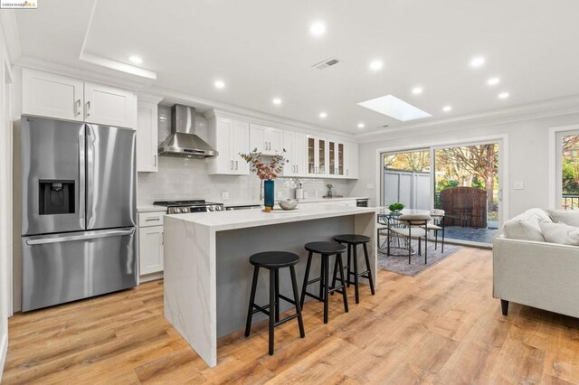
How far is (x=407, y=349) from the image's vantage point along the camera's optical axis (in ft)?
6.71

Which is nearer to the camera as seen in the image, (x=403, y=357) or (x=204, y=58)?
(x=403, y=357)

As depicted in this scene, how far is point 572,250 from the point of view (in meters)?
2.24

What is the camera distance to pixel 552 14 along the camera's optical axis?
215 centimetres

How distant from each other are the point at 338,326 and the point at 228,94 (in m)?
3.22

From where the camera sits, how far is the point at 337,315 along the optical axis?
8.42ft

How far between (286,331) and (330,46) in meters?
2.53

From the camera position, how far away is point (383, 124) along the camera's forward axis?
578 cm

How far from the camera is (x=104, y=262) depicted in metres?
3.06

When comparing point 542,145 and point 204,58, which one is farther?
point 542,145

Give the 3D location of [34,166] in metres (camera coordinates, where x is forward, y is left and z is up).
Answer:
(2.67, 2.39, 0.24)

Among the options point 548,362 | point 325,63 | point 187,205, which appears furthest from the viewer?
point 187,205

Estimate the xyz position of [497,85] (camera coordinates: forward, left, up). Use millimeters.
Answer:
(3607, -2630, 1358)

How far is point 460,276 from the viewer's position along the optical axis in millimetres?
3697

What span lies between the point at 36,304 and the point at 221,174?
2785 millimetres

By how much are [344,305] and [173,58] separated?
2.96 meters

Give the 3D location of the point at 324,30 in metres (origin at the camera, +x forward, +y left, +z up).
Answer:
(2.36, -0.29, 1.35)

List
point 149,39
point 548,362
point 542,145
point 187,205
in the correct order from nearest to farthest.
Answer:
point 548,362, point 149,39, point 187,205, point 542,145

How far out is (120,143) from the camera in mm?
3174

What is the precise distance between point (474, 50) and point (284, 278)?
281 centimetres

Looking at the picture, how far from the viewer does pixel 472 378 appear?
1.73 m

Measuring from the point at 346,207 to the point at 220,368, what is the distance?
197cm

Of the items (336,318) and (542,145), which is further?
(542,145)
